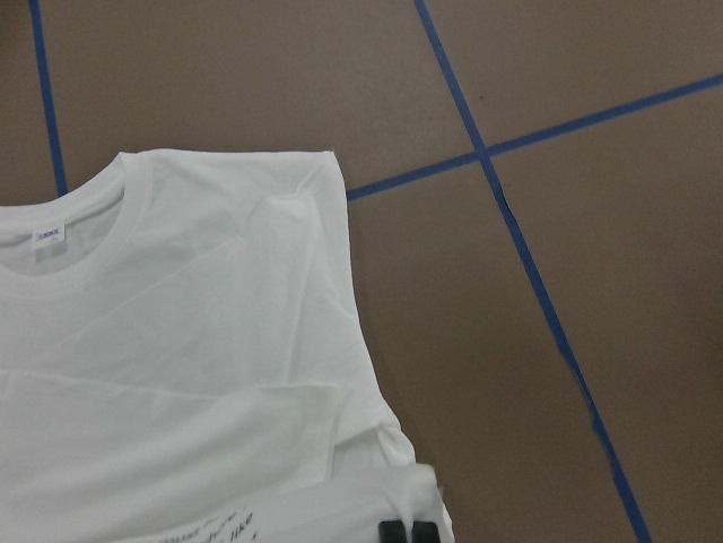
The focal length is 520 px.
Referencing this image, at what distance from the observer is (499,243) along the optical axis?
1.444 feet

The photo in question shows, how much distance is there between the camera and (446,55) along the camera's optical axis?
1.622 feet

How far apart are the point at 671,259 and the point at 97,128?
1.693 ft

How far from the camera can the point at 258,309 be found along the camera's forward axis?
0.41m

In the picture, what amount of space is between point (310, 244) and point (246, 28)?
0.24 metres

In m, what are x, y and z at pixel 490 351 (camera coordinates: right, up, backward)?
(0.101, -0.065, -0.414)

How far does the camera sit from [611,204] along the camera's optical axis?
0.45 metres

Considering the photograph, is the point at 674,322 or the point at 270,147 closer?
the point at 674,322

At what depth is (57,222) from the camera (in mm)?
436

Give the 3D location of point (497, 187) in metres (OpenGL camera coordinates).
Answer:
(0.117, 0.072, -0.455)

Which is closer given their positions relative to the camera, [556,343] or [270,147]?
[556,343]

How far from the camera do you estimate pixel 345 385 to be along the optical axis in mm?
388

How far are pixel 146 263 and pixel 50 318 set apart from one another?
0.08 meters

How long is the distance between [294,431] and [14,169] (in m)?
0.35

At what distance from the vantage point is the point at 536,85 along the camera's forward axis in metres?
0.48

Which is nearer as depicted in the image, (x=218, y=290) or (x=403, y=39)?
(x=218, y=290)

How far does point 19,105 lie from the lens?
1.603ft

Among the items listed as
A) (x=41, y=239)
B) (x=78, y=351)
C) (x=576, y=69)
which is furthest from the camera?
(x=576, y=69)

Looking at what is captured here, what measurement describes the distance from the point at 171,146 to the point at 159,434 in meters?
0.25

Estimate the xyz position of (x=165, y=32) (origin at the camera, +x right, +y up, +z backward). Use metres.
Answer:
(-0.194, 0.233, -0.512)

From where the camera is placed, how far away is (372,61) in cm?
49.8

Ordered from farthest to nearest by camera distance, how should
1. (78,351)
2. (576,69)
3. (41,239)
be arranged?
(576,69), (41,239), (78,351)

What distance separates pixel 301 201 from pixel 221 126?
0.11 meters
